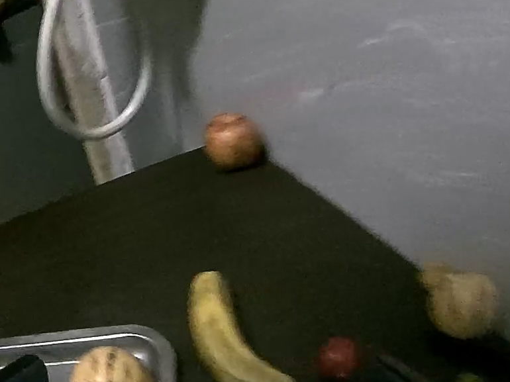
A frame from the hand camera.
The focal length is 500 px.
- If you rotated the image a full 360 degrees, which side of the apple would the small red fruit @ (x=341, y=358) be on, left or right?
= right
- A pointer held at the small red fruit @ (x=341, y=358) should indicate the apple. Which way in the image does it aim horizontally, left or right?
= left
- Is it true that the apple is closer to the camera than the small red fruit @ (x=341, y=358)?
= no
- If a background remover erased everything farther away than the nearer of the small red fruit @ (x=341, y=358) and the apple, would the small red fruit @ (x=341, y=358) survive?
= yes
